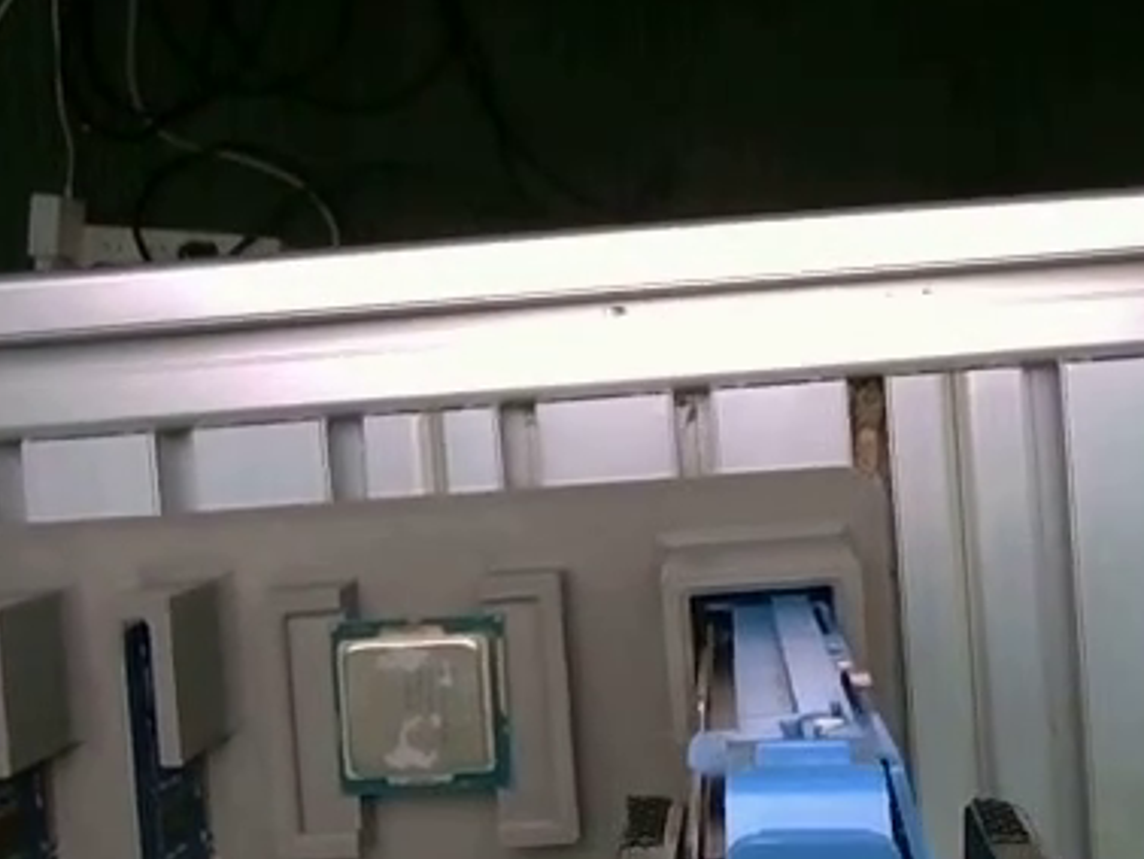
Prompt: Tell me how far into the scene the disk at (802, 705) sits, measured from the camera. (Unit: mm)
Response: 161 mm

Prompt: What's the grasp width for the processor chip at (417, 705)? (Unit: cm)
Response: 3.6 cm

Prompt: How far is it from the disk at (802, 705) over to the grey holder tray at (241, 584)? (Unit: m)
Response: 0.157 m

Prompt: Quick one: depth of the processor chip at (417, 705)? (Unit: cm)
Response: 25.3 cm

